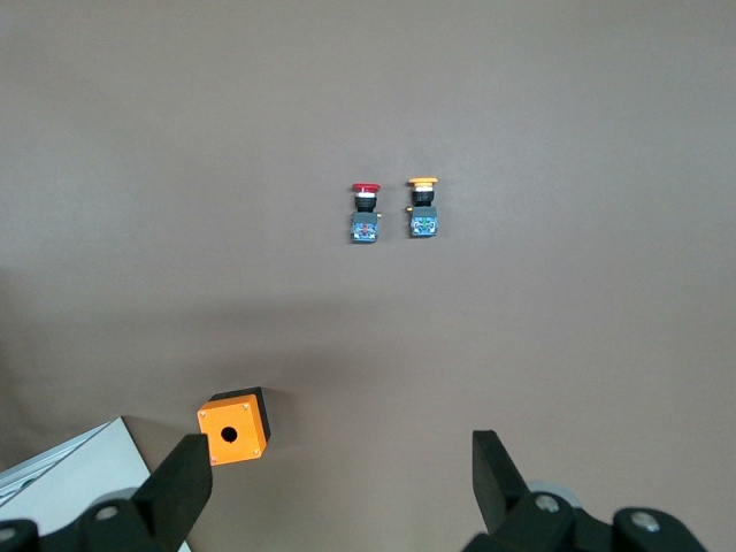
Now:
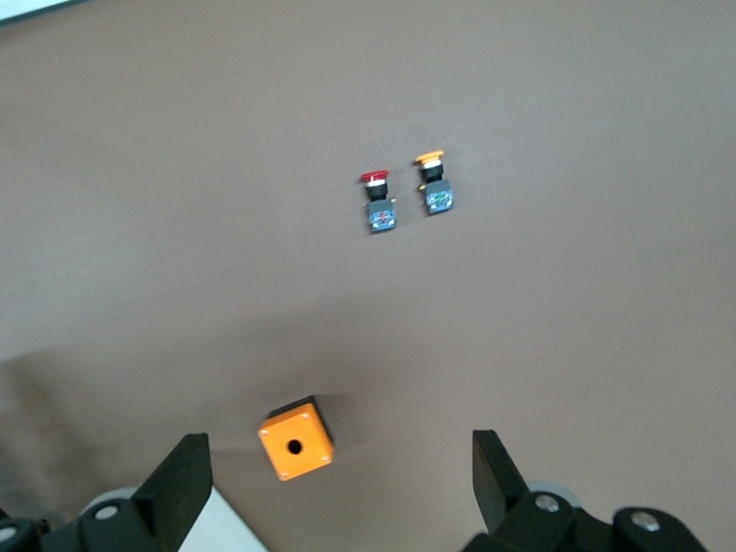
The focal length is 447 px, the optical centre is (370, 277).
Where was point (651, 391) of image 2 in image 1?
[587, 454]
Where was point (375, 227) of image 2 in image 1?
[356, 237]
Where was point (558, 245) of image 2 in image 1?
[528, 294]
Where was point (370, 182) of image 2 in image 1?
[361, 193]
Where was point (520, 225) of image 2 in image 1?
[496, 267]
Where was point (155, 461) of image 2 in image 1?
[89, 419]
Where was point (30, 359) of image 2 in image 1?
out of view
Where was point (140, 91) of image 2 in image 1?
[156, 53]
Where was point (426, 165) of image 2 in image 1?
[418, 188]
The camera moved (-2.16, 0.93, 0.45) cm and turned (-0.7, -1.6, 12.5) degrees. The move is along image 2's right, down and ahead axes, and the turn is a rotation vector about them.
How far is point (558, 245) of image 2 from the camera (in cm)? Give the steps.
Match in image 1: (528, 294)
Lens distortion: small
Without the rotation = (528, 294) rotated by (0.7, 1.6, -12.5) degrees = (541, 252)
Shift in x = 541 - 558 = -17 px
Pixels from centre = 541 - 370 = 171 px
Depth = (focal length · move right - pixels from centre · move ahead) / shift = (447 · (-2.16) - 171 · 0.45) / (-17) = (-965.52 - 76.95) / (-17) = -1042.47 / (-17) = 61.3 cm
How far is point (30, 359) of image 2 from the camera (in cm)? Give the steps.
Match in image 1: out of view, so can't triangulate
Depth by eye ≈ 63.9 cm
